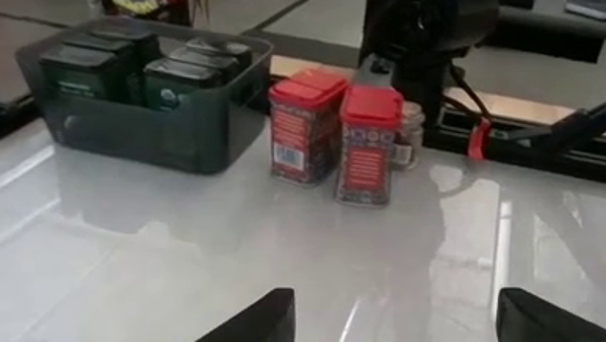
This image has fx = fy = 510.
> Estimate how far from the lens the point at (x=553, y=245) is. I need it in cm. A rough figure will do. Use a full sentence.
From where the picture was taken, the point at (x=553, y=245) is about 39 cm away.
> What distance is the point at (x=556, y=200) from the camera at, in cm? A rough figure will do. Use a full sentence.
The point at (x=556, y=200) lies at roughly 44 cm from the camera.
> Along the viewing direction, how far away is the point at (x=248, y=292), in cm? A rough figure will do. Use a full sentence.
In camera coordinates, the point at (x=248, y=292) has a depth of 34 cm.
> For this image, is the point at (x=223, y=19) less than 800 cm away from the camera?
Yes.
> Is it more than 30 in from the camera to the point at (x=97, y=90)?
No.
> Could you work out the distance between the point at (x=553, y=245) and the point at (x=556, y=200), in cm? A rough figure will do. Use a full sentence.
The direct distance between the point at (x=553, y=245) and the point at (x=556, y=200) works out to 7 cm.
